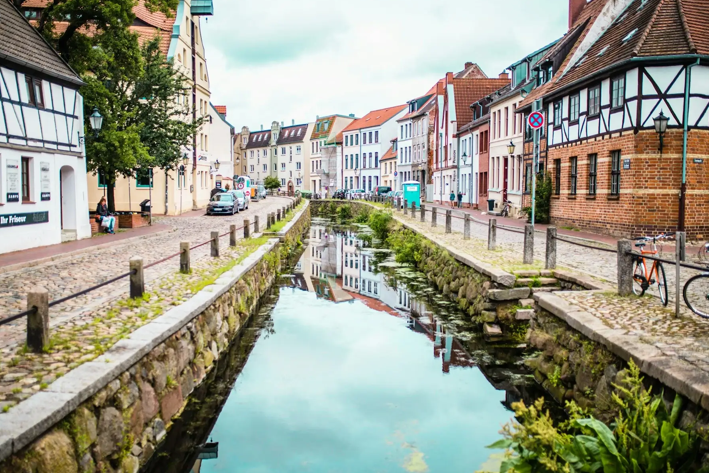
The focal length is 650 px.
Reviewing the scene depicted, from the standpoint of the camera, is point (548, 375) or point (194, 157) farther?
point (194, 157)

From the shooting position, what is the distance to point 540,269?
1243 cm

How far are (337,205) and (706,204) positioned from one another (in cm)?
4684

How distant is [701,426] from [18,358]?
6.17 m

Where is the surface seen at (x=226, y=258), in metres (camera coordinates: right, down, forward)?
(-3.13, 0.54, 15.91)

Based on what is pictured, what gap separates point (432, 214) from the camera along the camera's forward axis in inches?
1044

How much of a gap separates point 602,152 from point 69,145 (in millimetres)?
17389

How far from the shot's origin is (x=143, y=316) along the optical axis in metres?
8.51

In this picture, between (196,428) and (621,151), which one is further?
(621,151)

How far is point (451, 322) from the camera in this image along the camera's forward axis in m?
13.4

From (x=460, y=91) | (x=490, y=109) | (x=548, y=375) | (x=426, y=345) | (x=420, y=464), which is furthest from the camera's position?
(x=460, y=91)

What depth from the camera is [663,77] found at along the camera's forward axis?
19.6 metres

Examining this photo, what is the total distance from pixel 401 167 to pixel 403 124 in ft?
15.6

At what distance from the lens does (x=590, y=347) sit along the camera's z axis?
24.0 feet

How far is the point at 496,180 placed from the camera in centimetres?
3951

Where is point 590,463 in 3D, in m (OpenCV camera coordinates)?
(1.84, 1.78, 5.06)

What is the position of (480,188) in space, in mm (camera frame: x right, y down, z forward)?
(8529, -3230, 43949)

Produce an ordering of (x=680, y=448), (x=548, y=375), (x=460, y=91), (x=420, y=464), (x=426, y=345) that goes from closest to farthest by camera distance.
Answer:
(x=680, y=448)
(x=420, y=464)
(x=548, y=375)
(x=426, y=345)
(x=460, y=91)

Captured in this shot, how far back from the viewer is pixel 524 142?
32.2 metres

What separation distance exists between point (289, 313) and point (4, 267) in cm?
603

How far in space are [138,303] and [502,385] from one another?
5.42 metres

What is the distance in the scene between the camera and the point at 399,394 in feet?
30.4

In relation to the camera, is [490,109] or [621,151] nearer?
[621,151]
